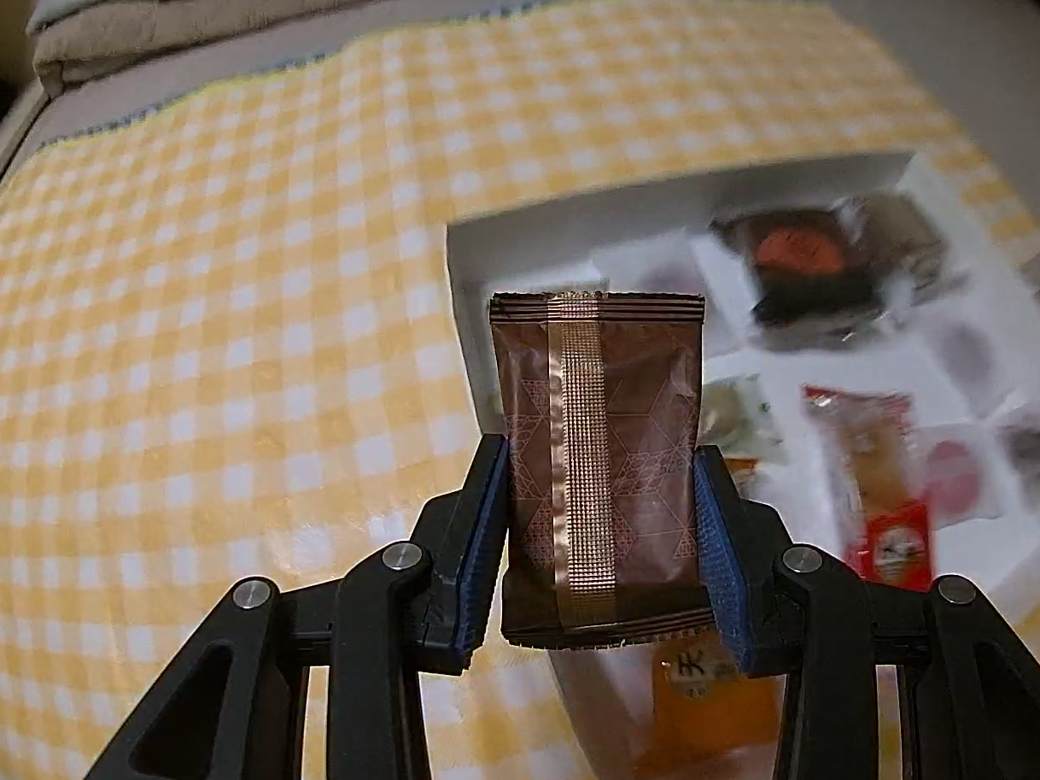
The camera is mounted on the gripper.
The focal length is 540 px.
(1) How wide is the brown snack packet at pixel (600, 378), for grasping purposes (millimetres)? Roughly is fine. Number only.
Solution: 36
(2) How far does the camera sit from the yellow checked cloth at pixel (197, 370) (millimetres)? Roughly is fine. Number only.
Solution: 260
(3) Please report the distance between the lens and the brown snack packet at pixel (600, 378). (Unit: millimetres) Roughly is fine. Number only.
Solution: 106
